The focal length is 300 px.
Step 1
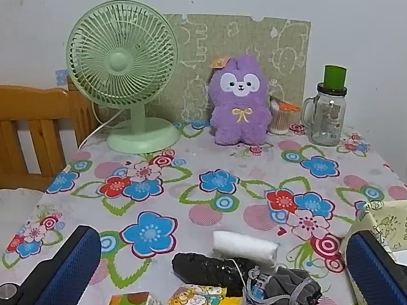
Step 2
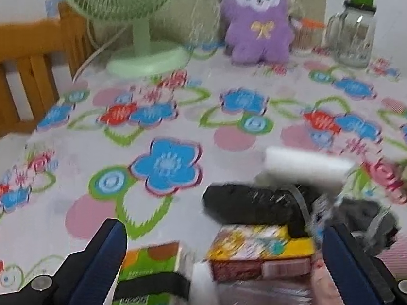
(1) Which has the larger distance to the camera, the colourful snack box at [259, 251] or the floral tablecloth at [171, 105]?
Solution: The floral tablecloth.
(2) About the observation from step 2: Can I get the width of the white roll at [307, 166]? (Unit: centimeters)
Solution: 2.4 centimetres.
